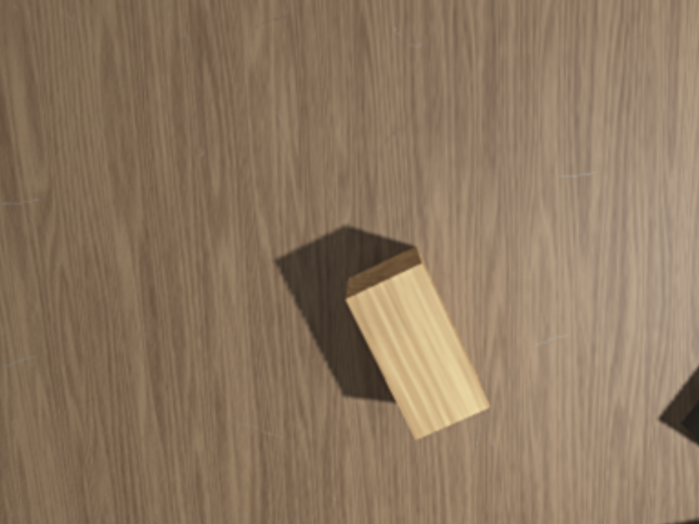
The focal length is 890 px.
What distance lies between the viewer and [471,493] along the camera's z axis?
0.468 m

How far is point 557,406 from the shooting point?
45.9cm

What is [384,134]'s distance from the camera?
0.437 m

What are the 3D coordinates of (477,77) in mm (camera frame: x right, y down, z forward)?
(61, -88, 432)

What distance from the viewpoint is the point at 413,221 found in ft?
1.458

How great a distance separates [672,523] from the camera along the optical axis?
469 millimetres

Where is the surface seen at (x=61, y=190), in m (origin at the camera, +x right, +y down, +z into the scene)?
(-0.144, -0.035, 0.446)

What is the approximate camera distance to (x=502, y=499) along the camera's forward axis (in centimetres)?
46.9

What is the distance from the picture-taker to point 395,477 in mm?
468

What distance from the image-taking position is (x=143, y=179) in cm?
44.4

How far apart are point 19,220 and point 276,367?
150 millimetres

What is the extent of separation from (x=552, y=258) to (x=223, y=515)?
0.728ft
